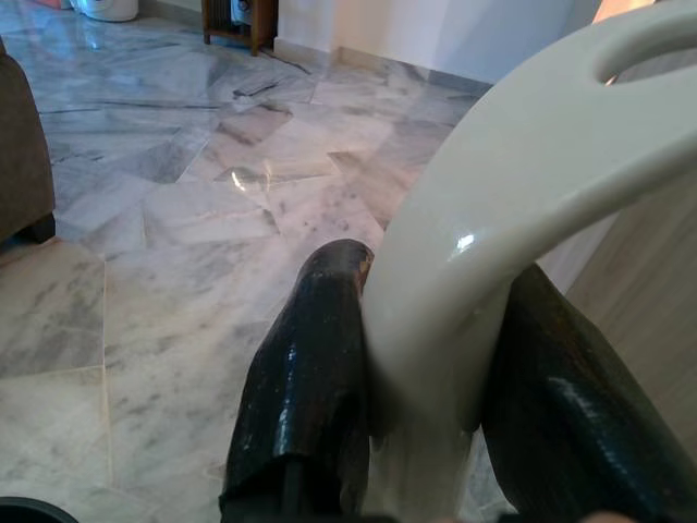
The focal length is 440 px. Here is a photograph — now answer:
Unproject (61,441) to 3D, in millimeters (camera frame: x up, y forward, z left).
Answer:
(-335, 783, 516)

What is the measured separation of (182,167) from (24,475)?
0.994 metres

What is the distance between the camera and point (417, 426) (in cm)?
6.9

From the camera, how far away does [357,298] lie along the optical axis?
0.230ft

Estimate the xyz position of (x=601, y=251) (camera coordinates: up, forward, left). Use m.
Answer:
(0.005, 0.605, -0.347)

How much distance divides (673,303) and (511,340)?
0.676m

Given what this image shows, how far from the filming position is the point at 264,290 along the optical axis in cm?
110.5

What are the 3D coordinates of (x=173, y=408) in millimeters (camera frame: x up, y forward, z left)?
(-297, 849, 342)

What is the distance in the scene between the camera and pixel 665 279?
58.0cm

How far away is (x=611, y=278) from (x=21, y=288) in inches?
46.94

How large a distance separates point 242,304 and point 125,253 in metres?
0.356

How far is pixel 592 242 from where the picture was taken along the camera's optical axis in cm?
65.2

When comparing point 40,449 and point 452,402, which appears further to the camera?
point 40,449

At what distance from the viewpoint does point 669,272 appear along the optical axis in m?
0.573

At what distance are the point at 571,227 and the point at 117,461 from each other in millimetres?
914

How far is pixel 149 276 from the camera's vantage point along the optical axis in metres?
1.090

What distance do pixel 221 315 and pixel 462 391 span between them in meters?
1.020

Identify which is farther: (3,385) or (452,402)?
(3,385)

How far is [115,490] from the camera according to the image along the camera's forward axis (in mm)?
741

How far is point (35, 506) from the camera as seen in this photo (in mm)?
471
